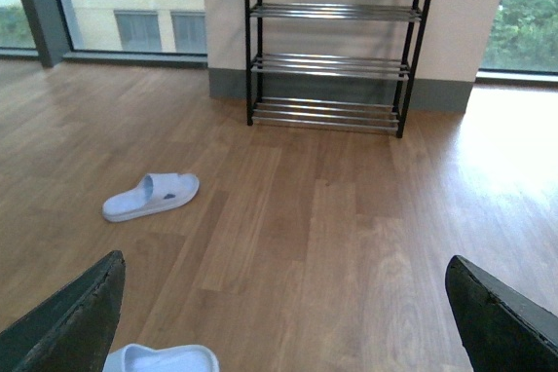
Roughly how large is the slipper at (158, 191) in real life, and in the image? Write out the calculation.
Actual size ≈ 23.6 cm
Endpoints: (103, 205), (199, 181)
Size in pixels = √((199 - 103)² + (205 - 181)²) = 99 px
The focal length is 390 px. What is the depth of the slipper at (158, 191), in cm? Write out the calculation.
Depth = focal length · actual size / size in pixels = 390 · 23.6 / 99 = 93.0 cm
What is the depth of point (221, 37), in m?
1.415
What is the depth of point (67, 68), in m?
1.865
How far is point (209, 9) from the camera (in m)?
1.373
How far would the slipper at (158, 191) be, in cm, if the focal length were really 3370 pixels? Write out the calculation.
Depth = focal length · actual size / size in pixels = 3370 · 23.6 / 99 = 803.4 cm
